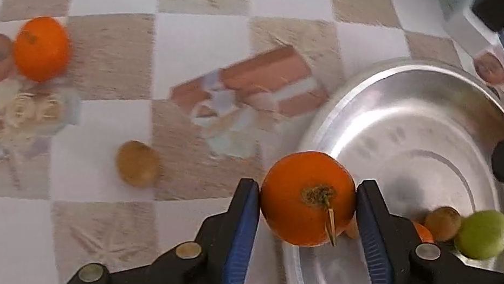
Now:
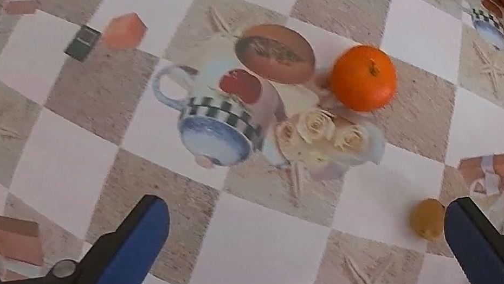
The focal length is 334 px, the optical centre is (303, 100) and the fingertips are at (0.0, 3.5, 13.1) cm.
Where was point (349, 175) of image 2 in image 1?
[53, 144]
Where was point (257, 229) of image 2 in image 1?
[0, 219]
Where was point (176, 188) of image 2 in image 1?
out of view
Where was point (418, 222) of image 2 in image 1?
[128, 170]
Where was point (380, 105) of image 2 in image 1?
[59, 67]
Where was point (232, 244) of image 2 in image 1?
out of view
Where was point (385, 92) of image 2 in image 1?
[53, 53]
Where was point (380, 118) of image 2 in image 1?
[74, 79]
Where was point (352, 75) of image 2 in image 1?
[19, 52]
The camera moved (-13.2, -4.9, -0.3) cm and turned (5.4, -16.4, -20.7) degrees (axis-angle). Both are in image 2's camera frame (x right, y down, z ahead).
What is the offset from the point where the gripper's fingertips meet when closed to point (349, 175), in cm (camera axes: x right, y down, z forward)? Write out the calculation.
Same point in image 1: (53, 144)
Lens distortion: too large to triangulate
Depth by eye ≈ 19.7 cm
Right of the camera ≈ 2.8 cm
Down from the camera ≈ 4.6 cm
Offset = (right, down, depth) - fingertips = (2.8, 4.6, 19.7) - (0.0, 3.5, 13.1) = (2.8, 1.1, 6.6) cm
Would closing now pinch that exact spot? no
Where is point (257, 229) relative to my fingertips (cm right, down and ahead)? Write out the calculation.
Same point in image 1: (0, 219)
Lens distortion: too large to triangulate
Depth by eye ≈ 17.6 cm
Right of the camera ≈ -2.6 cm
Down from the camera ≈ 7.3 cm
Offset = (right, down, depth) - fingertips = (-2.6, 7.3, 17.6) - (0.0, 3.5, 13.1) = (-2.6, 3.8, 4.5) cm
Would closing now pinch that exact spot? no
